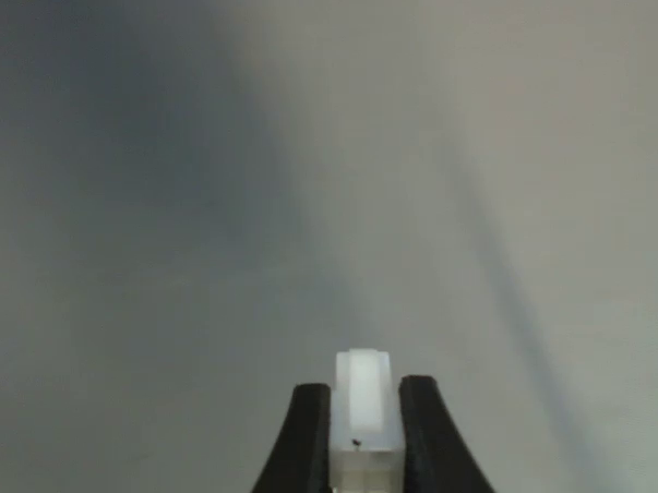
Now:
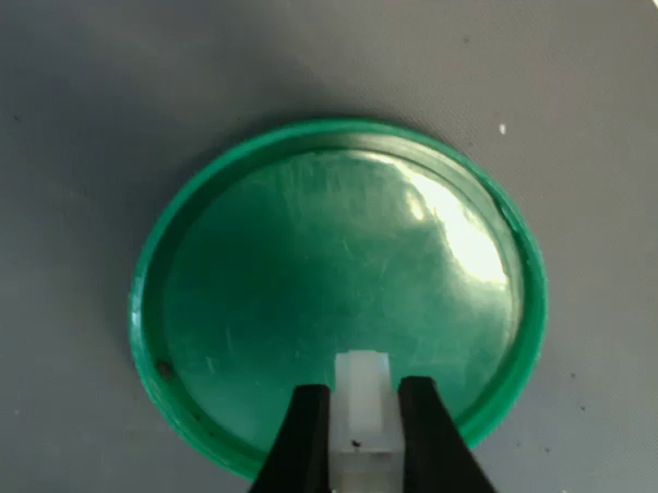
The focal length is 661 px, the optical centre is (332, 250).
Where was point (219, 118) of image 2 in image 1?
out of view
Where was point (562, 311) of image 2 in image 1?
out of view
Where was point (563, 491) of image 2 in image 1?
out of view
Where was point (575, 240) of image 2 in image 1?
out of view
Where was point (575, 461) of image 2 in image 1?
out of view
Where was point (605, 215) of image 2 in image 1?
out of view
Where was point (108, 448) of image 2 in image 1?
out of view
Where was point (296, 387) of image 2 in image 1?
on the gripper
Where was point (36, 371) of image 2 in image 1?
out of view
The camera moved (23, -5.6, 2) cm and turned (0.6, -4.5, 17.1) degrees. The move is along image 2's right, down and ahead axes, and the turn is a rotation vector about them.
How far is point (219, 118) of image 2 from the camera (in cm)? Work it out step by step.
In image 1: out of view, so can't triangulate
Depth ~ 12.6 cm
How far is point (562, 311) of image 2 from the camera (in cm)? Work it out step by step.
In image 1: out of view, so can't triangulate
Depth ~ 14.7 cm
